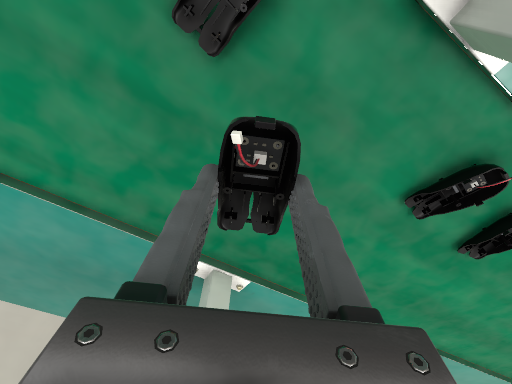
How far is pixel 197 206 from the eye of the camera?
0.381 ft

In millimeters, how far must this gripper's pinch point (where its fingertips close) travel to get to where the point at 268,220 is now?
33

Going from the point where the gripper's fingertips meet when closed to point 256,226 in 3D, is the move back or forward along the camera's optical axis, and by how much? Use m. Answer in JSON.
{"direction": "forward", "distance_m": 0.030}

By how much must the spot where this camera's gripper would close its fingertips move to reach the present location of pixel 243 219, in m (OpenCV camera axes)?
(-0.009, 0.027, 0.027)

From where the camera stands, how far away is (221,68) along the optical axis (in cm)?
23.9

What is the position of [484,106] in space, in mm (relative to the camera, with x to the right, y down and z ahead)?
(220, -82, 253)

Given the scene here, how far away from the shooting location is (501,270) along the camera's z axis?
1.356 ft

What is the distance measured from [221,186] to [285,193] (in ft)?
0.133

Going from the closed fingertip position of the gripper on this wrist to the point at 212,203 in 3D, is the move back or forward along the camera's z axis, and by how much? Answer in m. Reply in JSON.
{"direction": "back", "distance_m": 0.032}

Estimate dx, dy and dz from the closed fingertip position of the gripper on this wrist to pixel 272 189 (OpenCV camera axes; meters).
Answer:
(0.012, 0.005, 0.010)

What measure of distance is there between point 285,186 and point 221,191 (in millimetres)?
41

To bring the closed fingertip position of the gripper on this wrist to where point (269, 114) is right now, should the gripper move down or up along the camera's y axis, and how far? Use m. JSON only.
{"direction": "up", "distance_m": 0.071}

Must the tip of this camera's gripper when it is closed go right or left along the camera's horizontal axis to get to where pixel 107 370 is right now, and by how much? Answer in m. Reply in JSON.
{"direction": "left", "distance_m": 0.026}

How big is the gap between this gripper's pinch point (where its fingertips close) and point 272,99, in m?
0.122

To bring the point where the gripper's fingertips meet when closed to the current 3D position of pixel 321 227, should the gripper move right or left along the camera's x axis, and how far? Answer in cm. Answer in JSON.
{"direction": "right", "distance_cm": 2.9}

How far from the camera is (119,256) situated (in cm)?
40.2

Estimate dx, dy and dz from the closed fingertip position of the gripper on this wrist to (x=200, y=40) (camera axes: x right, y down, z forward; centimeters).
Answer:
(-4.6, -11.9, 5.1)

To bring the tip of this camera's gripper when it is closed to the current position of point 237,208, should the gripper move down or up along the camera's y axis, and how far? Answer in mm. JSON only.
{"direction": "down", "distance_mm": 19}

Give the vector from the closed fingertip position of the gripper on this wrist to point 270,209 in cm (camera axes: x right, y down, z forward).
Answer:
(1.1, 2.0, 2.3)

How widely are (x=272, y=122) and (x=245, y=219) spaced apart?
0.291 ft
